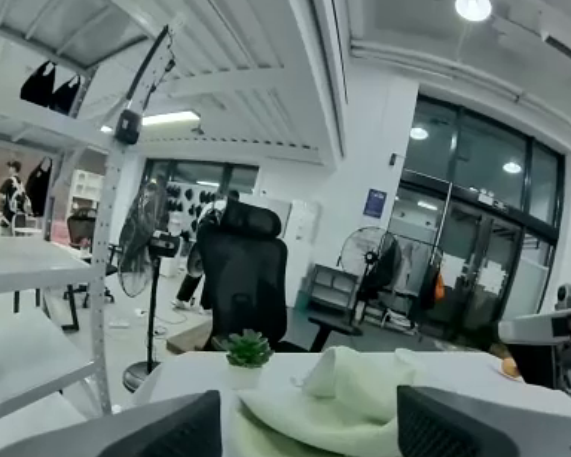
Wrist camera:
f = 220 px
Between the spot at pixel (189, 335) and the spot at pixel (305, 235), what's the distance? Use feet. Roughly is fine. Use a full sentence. distance from the spot at pixel (189, 335) to the spot at pixel (305, 235) is roughly 7 ft
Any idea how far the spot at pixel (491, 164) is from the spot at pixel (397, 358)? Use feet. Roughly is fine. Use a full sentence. A straight line from the spot at pixel (491, 164) to the spot at pixel (397, 358) would be 15 ft long.
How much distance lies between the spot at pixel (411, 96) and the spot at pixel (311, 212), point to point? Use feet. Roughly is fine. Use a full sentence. Going straight from the spot at pixel (411, 96) to the spot at pixel (311, 212) covers 9 ft.
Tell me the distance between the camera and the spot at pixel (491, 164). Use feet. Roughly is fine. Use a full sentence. The z-distance from the camera to the spot at pixel (491, 164) is 10 ft.
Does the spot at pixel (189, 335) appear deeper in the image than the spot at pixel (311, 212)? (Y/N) N
